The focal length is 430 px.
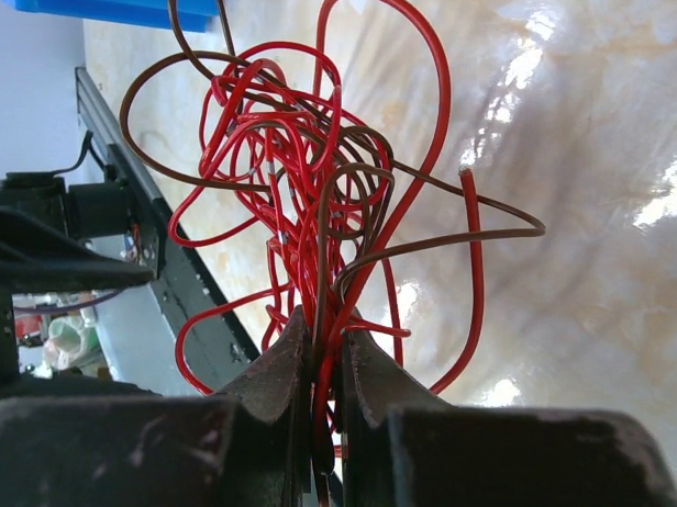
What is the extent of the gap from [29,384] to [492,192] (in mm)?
197

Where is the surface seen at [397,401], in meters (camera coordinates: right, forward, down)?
(0.010, 0.073, 0.025)

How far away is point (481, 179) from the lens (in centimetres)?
15.3

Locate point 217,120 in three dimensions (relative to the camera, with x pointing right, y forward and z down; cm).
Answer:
(-8.7, 31.0, -9.6)

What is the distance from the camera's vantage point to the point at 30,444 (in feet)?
0.103

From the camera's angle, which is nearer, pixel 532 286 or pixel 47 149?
pixel 532 286

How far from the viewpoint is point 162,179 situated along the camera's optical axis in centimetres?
43.9

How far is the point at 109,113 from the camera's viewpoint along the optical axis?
55.7 cm

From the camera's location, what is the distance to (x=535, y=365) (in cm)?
14.9

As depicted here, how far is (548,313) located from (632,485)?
0.122 metres

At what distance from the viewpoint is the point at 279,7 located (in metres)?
0.229

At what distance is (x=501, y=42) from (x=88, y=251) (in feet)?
0.564

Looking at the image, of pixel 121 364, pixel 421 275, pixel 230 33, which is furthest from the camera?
pixel 121 364

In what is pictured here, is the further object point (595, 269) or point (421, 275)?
point (421, 275)

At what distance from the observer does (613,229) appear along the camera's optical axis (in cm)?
12.2

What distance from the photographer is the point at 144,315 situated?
0.585 meters

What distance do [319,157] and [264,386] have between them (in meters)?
0.066
